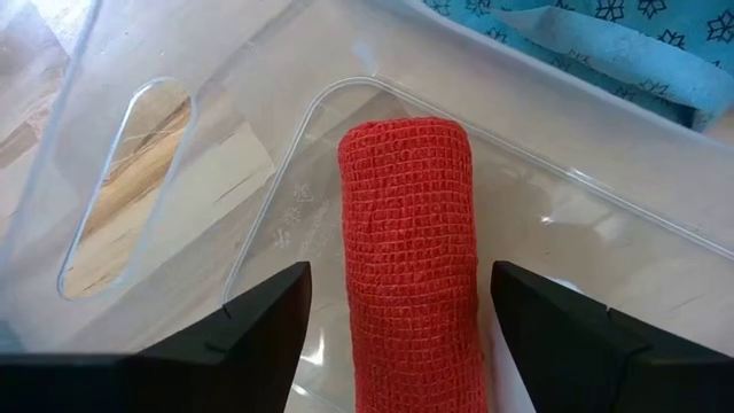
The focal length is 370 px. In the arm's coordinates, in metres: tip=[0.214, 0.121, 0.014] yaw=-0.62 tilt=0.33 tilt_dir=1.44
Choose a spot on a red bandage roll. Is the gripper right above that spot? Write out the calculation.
Red bandage roll: pixel (410, 248)
Spot straight below the gripper: (404, 274)
Error right in the image: about 0.002 m
Error up in the image: about 0.010 m
Image right, in the arm's axes = (cos(yaw), sin(yaw)) = (cos(-0.62), sin(-0.62)) = (0.814, -0.581)
Image up, in the arm's axes = (-sin(yaw), cos(yaw)) = (0.581, 0.814)
Move = error right * image right + error up * image up = 0.002 * (0.814, -0.581) + 0.010 * (0.581, 0.814) = (0.007, 0.007) m
Target = tip + move = (0.214, 0.121) + (0.007, 0.007) = (0.221, 0.128) m
Distance to move = sqrt(0.007^2 + 0.007^2) = 0.010 m
Lined up (within 0.02 m)? 0.010 < 0.02, so yes
